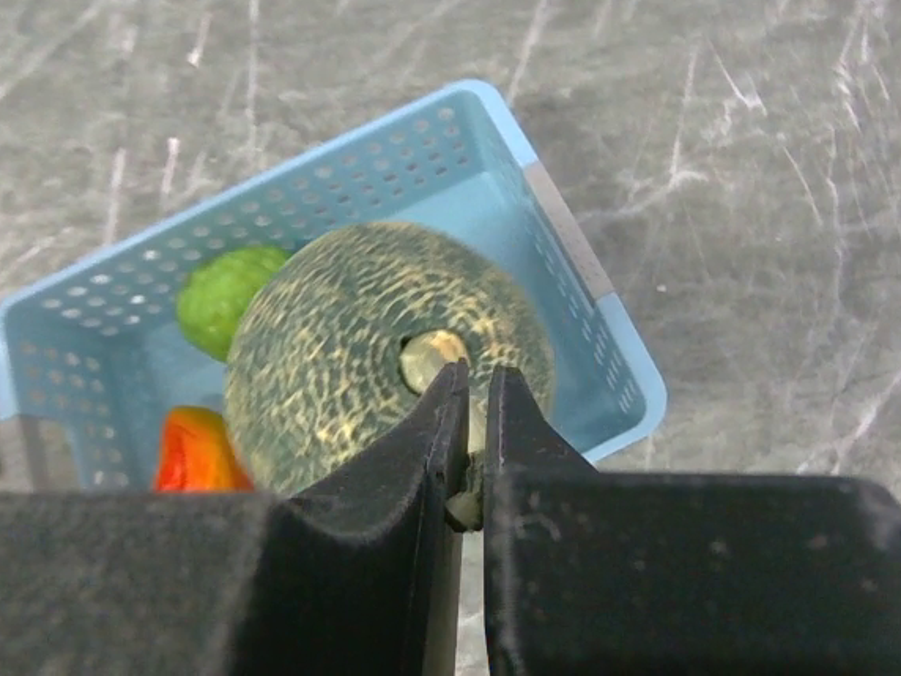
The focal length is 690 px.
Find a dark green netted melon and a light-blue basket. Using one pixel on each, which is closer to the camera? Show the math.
Dark green netted melon: at (385, 298), depth ≈ 21.6 cm
Light-blue basket: at (93, 361), depth ≈ 40.1 cm
Compare the depths: 21.6 < 40.1
Closer: dark green netted melon
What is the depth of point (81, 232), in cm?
46.6
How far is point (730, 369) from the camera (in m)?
0.384
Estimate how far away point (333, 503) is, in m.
0.075
